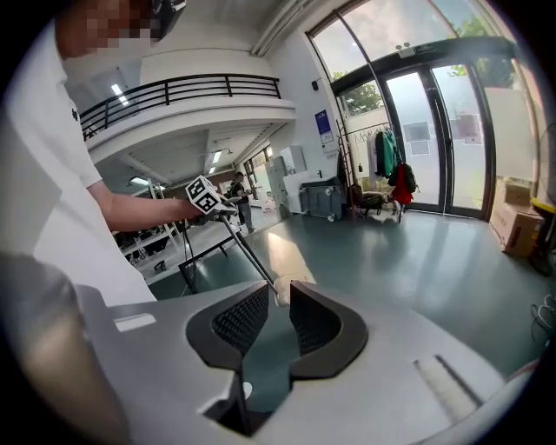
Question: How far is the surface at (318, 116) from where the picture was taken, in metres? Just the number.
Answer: 2.239

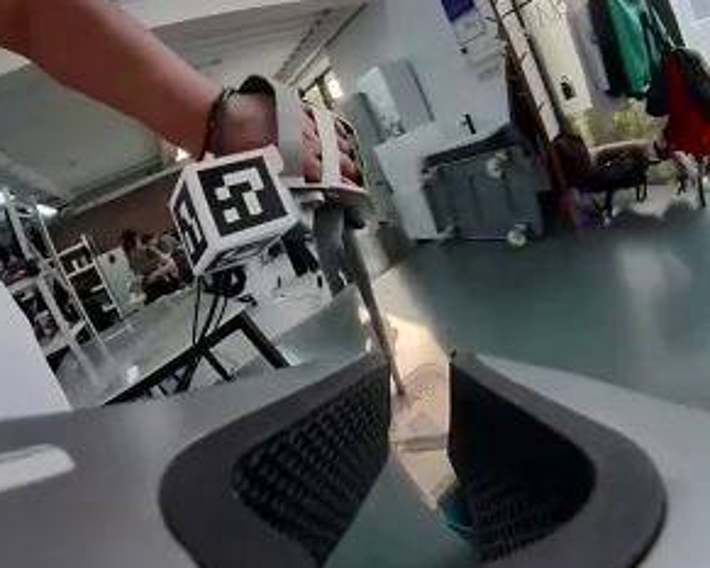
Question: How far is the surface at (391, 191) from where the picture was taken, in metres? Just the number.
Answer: 3.484

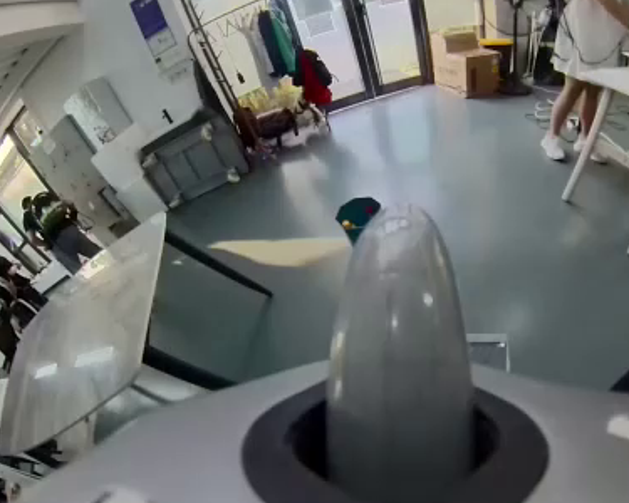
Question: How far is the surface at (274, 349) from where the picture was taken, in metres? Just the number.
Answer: 1.222

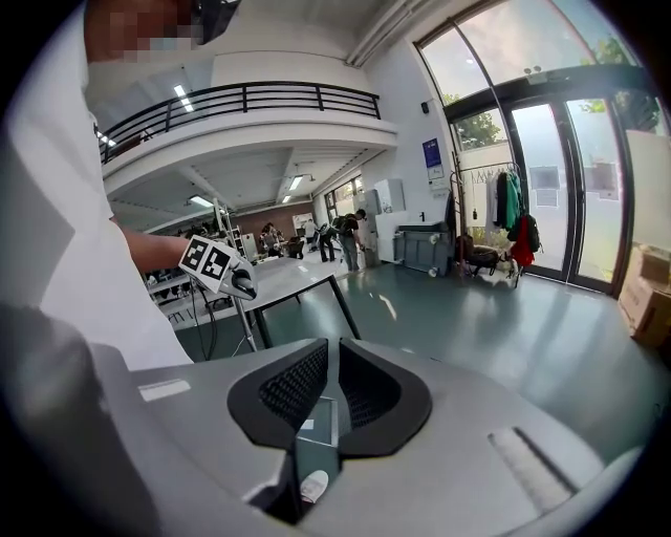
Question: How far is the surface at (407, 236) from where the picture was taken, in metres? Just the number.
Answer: 2.662

